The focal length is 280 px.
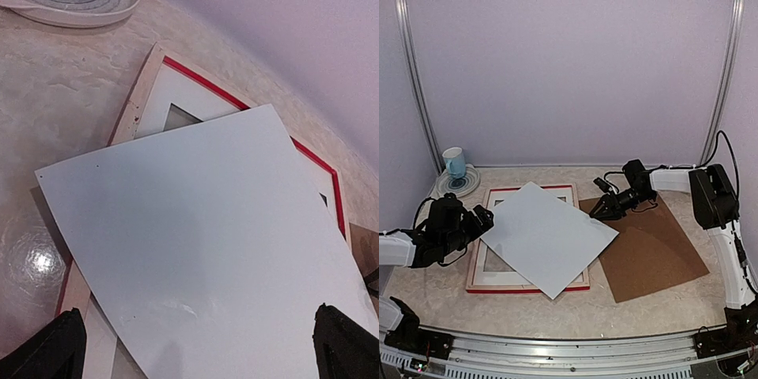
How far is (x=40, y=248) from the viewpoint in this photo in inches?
6.31

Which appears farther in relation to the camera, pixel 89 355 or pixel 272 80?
pixel 272 80

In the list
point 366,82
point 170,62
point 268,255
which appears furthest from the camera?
point 366,82

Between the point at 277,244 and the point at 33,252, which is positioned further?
the point at 277,244

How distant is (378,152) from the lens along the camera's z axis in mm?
553

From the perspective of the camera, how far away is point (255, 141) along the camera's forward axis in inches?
11.69

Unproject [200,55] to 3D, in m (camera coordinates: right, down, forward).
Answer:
(0.014, -0.176, 0.339)

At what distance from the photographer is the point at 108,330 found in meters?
0.163

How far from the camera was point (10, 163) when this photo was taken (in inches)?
6.55

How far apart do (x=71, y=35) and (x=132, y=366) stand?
297 millimetres

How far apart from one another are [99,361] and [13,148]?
0.157 metres

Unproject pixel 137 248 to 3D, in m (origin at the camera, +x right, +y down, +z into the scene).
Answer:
(-0.036, 0.041, 0.190)

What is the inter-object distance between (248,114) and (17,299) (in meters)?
0.286

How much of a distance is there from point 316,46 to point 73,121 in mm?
405

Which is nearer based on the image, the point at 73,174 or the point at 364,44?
the point at 73,174

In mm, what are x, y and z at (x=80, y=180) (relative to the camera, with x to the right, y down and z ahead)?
(-77, -7, 187)

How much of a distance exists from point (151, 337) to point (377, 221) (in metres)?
0.523

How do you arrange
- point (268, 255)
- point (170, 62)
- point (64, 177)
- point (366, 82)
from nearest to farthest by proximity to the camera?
1. point (64, 177)
2. point (268, 255)
3. point (170, 62)
4. point (366, 82)

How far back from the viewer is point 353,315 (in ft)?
0.952

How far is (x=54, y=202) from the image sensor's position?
0.171 m

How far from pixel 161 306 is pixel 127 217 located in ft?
0.222

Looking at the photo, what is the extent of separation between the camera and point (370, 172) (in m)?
0.564

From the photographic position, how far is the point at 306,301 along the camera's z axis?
25.3 cm
